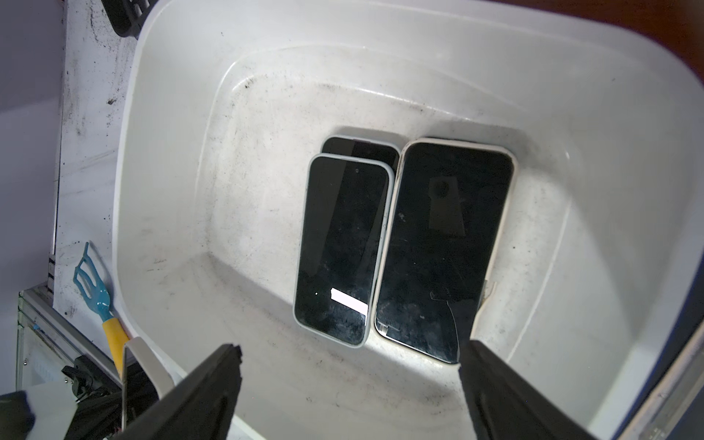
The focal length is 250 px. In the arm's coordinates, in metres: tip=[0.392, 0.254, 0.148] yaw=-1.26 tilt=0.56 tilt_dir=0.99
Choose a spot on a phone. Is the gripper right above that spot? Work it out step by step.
Phone: at (350, 184)
Where the gripper would land: (400, 278)
Error right in the image ~ -0.042 m
Error up in the image ~ 0.072 m
Image right, in the arm's axes = (cos(yaw), sin(yaw)) = (cos(-1.26), sin(-1.26)) = (0.306, -0.952)
Image up, in the arm's axes = (-sin(yaw), cos(yaw)) = (0.952, 0.306)
Move = error right * image right + error up * image up = -0.042 * (0.306, -0.952) + 0.072 * (0.952, 0.306) = (0.056, 0.062) m
Goal = tip + move = (0.392, 0.254) + (0.056, 0.062) = (0.448, 0.316) m
Length of the move = sqrt(0.056**2 + 0.062**2) = 0.084 m
Lined up (within 0.02 m)? 0.084 >= 0.02, so no
